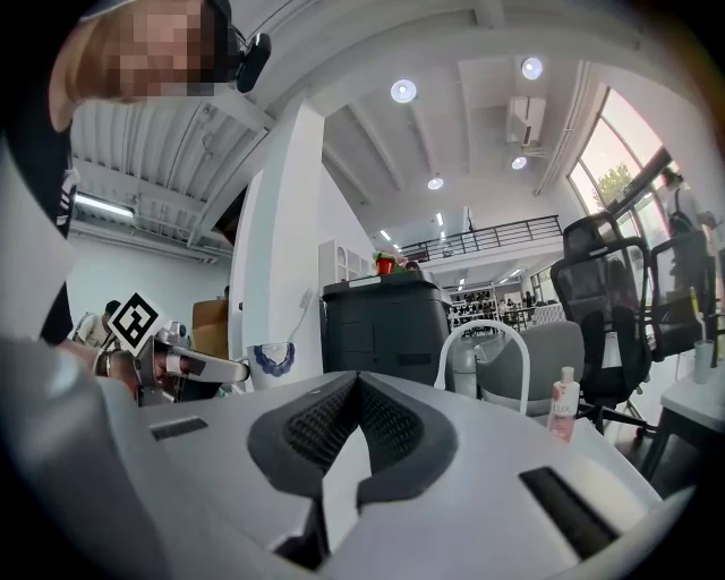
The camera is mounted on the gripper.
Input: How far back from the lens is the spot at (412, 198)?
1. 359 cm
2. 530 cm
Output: 2.
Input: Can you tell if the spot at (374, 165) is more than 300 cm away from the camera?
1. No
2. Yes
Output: 2.
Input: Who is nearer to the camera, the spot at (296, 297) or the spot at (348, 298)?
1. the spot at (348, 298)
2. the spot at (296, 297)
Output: 2.
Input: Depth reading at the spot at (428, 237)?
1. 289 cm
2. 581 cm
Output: 2.
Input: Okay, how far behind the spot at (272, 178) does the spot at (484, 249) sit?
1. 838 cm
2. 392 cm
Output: 2.
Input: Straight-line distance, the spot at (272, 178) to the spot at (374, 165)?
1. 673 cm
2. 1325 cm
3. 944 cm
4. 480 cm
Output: 4.
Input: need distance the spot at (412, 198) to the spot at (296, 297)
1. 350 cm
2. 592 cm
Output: 2.
